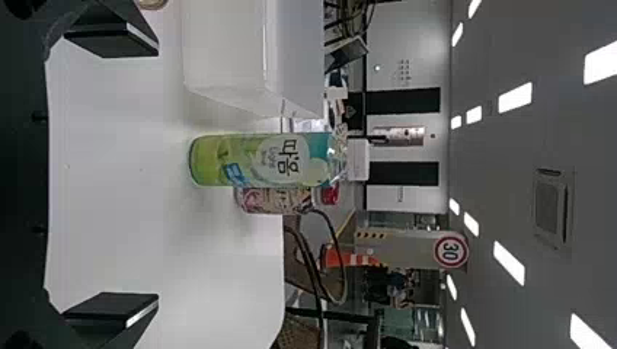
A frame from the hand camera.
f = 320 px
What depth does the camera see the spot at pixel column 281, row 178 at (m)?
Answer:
0.31 meters
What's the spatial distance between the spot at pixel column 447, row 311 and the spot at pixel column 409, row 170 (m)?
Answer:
4.69 meters
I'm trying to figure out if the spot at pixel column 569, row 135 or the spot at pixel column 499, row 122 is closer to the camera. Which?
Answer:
The spot at pixel column 569, row 135
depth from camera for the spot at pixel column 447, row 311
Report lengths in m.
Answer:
10.01 meters
